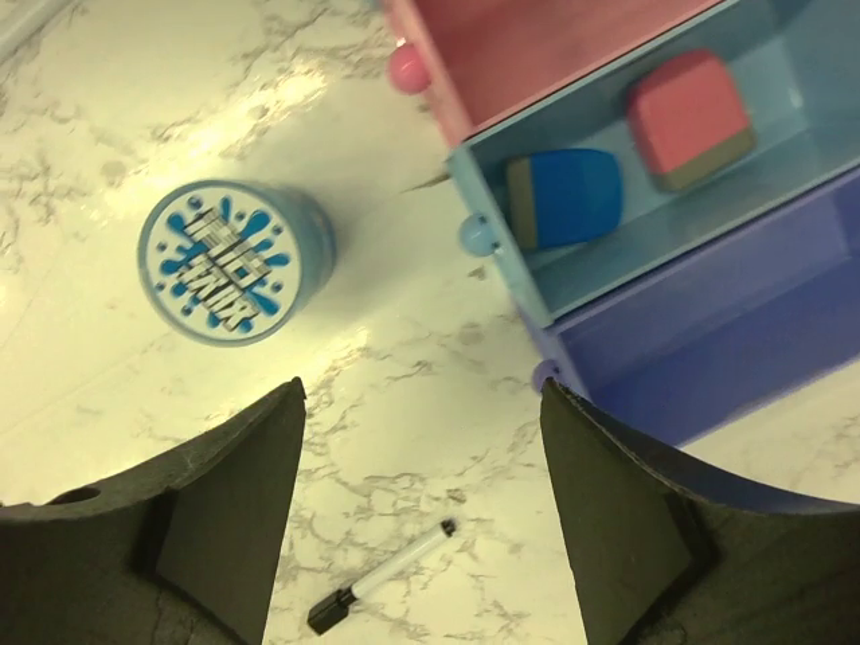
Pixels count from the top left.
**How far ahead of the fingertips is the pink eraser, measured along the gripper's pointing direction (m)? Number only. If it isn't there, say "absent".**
0.135

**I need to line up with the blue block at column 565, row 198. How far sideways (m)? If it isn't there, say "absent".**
0.065 right

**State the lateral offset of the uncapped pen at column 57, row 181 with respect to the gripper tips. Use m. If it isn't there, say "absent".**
absent

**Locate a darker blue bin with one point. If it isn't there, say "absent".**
column 726, row 324

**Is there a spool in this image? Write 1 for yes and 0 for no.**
0

